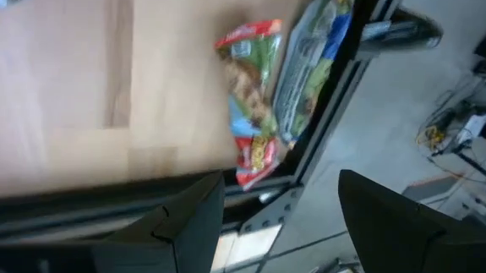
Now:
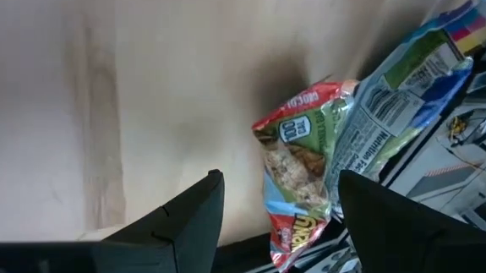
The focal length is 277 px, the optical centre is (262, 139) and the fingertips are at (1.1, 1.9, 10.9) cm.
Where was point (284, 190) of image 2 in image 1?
[240, 101]
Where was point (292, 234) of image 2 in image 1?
[251, 151]
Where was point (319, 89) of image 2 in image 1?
[256, 24]
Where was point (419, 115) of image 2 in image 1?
[327, 48]
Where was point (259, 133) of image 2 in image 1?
[219, 51]
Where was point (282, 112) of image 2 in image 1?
[233, 40]
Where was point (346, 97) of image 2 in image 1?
[276, 33]
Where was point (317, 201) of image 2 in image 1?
[262, 110]
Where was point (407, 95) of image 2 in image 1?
[318, 38]
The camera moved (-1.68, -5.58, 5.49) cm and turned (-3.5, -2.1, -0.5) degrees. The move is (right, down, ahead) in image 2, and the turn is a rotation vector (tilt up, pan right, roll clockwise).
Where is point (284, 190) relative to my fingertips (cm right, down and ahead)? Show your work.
In image 1: (240, 101)
Lens distortion: small
With the camera's turn undone = (240, 101) rotated by (3.5, 2.1, 0.5) degrees = (250, 84)
Shift in y = 84 - 190 = -106 px
Pixels from centre = 84 - 139 = -55 px
Depth = (focal length * move down - pixels from centre * move ahead) / shift = (277 * (-5.58) - (-55) * 5.49) / (-106) = (-1545.66 - (-301.95)) / (-106) = -1243.71 / (-106) = 11.7 cm
Right of the camera = (x - centre x) * depth / focal length = (284 - 262) * 11.7 / 277 = 0.9 cm
Down from the camera = (y - centre y) * depth / focal length = (190 - 139) * 11.7 / 277 = 2.2 cm
From the fingertips = (right, down, depth) - fingertips = (0.9, 2.2, 11.7) - (1.1, 1.9, 10.9) = (-0.2, 0.3, 0.8) cm
Is that point where the fingertips would close? maybe
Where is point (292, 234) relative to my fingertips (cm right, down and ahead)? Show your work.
In image 1: (251, 151)
Lens distortion: small
With the camera's turn undone = (251, 151) rotated by (3.5, 2.1, 0.5) degrees = (261, 134)
Shift in y = 134 - 234 = -100 px
Pixels from centre = 134 - 139 = -5 px
Depth = (focal length * move down - pixels from centre * move ahead) / shift = (277 * (-5.58) - (-5) * 5.49) / (-100) = (-1545.66 - (-27.45)) / (-100) = -1518.21 / (-100) = 15.2 cm
Right of the camera = (x - centre x) * depth / focal length = (292 - 262) * 15.2 / 277 = 1.6 cm
Down from the camera = (y - centre y) * depth / focal length = (234 - 139) * 15.2 / 277 = 5.2 cm
From the fingertips = (right, down, depth) - fingertips = (1.6, 5.2, 15.2) - (1.1, 1.9, 10.9) = (0.5, 3.3, 4.3) cm
Is that point where the fingertips would close? no
